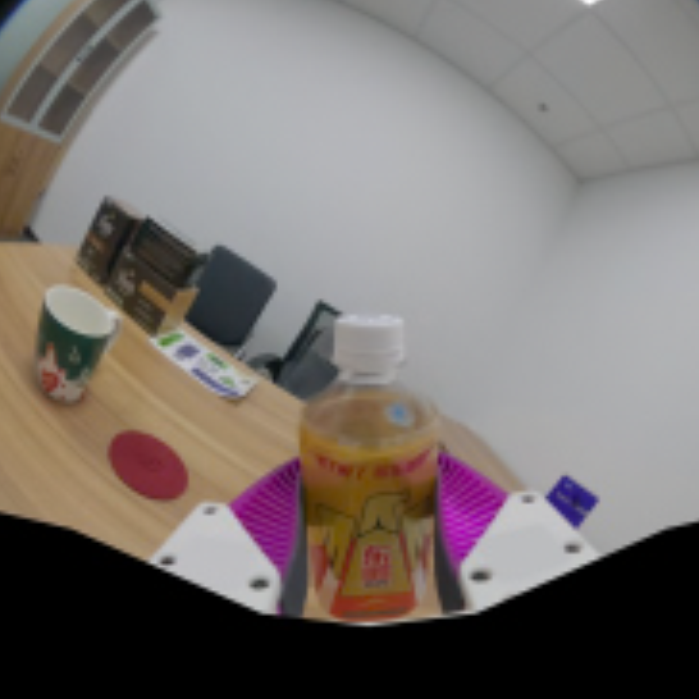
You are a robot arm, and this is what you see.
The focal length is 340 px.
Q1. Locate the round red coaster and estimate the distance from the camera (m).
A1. (147, 466), 0.27 m

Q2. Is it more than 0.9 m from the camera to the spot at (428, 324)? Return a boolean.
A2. true

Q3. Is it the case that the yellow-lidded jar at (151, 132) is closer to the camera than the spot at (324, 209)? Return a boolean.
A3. I don't see the yellow-lidded jar anywhere in the frame.

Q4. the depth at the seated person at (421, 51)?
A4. The camera can't see the seated person from here.

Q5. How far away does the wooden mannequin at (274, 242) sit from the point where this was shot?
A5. There isn't a wooden mannequin in this view.

